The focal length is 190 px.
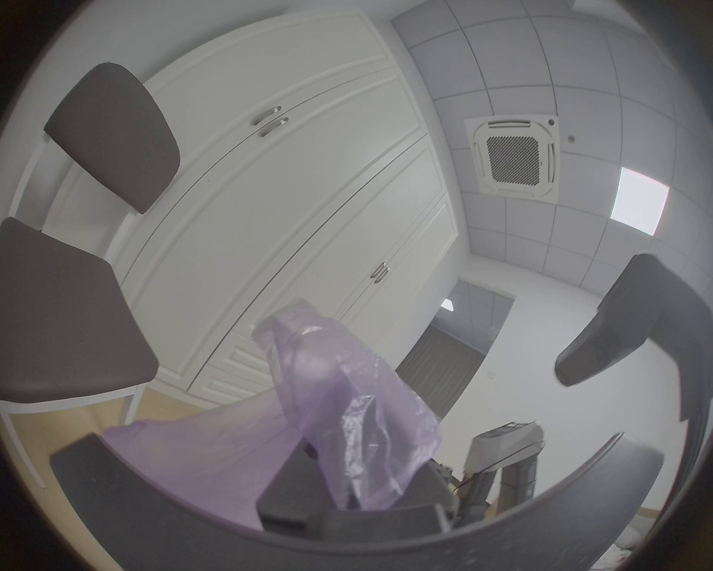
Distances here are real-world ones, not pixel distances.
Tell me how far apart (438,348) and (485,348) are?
171.6cm

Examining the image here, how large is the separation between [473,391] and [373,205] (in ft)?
7.608

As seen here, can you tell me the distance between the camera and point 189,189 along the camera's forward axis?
1.334 feet

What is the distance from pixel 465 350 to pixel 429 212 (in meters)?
6.401

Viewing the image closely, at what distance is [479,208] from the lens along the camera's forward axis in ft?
6.963

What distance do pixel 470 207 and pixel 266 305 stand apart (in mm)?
2663

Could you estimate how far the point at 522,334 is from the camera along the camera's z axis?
1859 millimetres

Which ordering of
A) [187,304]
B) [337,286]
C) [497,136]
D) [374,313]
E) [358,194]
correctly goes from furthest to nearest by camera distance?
[497,136] → [374,313] → [337,286] → [358,194] → [187,304]

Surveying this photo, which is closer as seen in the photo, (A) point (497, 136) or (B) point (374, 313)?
(B) point (374, 313)

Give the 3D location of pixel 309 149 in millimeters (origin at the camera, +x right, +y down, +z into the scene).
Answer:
(-161, -474, 574)

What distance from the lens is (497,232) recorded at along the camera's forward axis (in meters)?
2.178

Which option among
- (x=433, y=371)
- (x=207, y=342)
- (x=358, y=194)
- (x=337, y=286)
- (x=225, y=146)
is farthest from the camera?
(x=433, y=371)

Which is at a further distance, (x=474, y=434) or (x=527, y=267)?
(x=527, y=267)

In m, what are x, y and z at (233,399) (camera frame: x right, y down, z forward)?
(-0.561, 0.514, 0.708)

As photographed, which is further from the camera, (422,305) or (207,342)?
(422,305)

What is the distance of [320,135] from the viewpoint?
1.875 feet

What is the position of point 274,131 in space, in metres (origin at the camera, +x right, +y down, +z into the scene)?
(-0.261, -0.496, 0.483)

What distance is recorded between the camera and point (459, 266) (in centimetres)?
278.4

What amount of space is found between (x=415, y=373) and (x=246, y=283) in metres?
7.034

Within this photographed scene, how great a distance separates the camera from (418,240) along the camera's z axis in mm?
1086

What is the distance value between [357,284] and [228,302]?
558mm

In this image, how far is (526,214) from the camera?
1.644 metres

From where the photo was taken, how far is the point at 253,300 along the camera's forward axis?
2.126 ft
